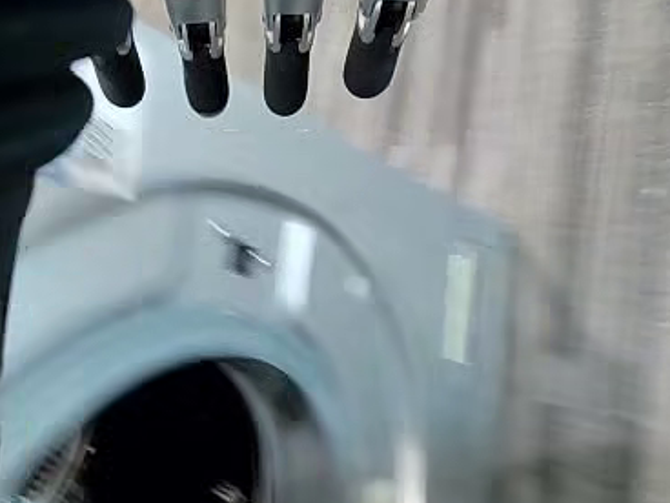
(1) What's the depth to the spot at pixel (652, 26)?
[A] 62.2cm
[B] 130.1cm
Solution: A
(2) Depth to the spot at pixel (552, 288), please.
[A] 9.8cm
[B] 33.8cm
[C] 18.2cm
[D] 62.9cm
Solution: D
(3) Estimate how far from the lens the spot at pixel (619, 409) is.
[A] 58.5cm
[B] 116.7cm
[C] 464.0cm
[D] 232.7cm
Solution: A
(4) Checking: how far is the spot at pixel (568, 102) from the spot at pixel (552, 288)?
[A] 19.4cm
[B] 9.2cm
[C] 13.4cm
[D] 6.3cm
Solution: A
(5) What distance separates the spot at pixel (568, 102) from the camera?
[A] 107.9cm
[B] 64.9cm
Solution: B
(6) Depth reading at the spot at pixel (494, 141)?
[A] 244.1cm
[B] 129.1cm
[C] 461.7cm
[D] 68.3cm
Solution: D
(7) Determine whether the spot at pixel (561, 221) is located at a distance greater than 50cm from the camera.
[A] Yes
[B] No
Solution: A
